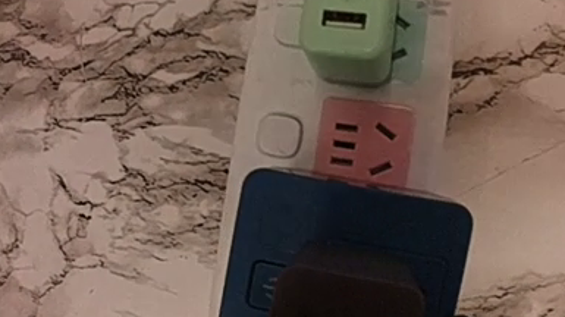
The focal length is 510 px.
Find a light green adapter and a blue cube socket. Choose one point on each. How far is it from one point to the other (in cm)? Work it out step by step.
Light green adapter: pixel (350, 6), depth: about 14.4 cm
Blue cube socket: pixel (288, 212), depth: about 12.3 cm
Offset in the image plane: about 5.7 cm
Depth offset = 14.4 - 12.3 = 2.1 cm
Total distance = sqrt(offset in the image plane^2 + depth offset^2) = sqrt(5.7^2 + 2.1^2) = 6.1 cm
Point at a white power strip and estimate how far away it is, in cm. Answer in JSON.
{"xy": [285, 94], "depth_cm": 18.9}
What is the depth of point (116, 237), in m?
0.22
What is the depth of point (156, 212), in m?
0.22
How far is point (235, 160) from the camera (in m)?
0.19
